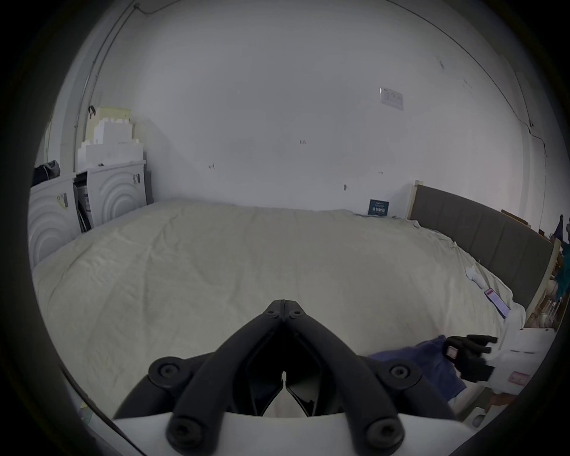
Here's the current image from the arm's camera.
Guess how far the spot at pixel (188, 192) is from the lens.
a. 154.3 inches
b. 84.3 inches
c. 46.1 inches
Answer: c
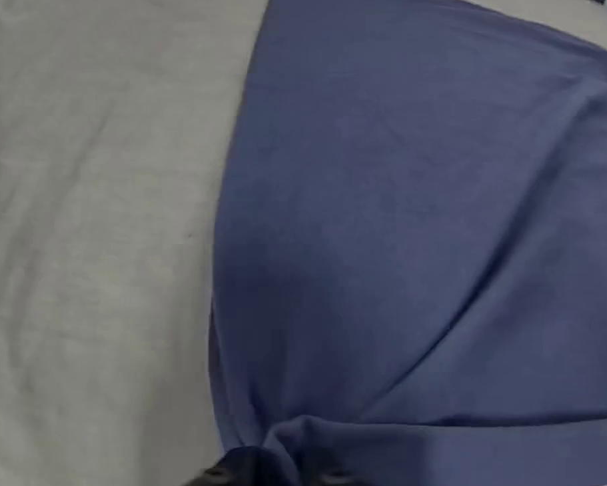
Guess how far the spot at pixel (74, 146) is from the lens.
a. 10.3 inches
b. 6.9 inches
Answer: b
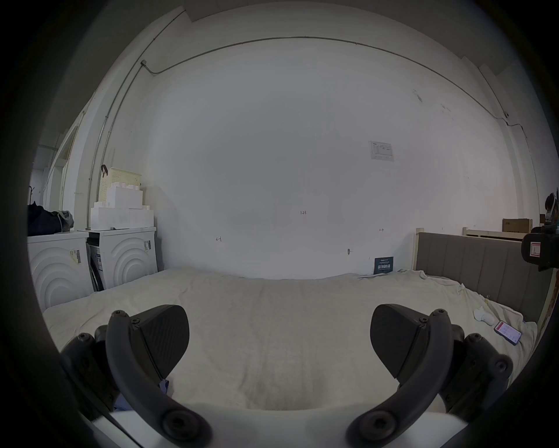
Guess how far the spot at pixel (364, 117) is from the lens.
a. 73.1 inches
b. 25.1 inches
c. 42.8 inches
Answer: c
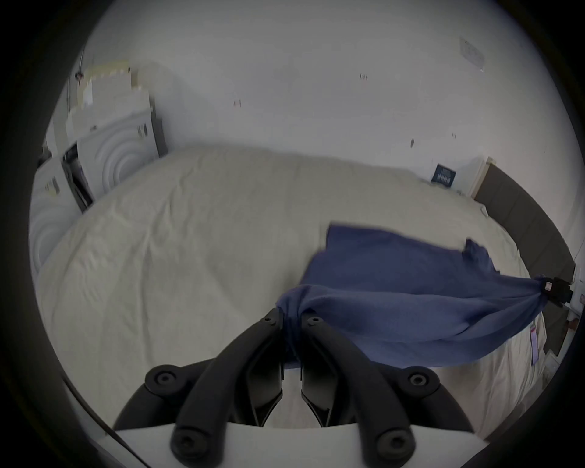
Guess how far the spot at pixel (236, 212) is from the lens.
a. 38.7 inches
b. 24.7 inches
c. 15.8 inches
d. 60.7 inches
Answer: c
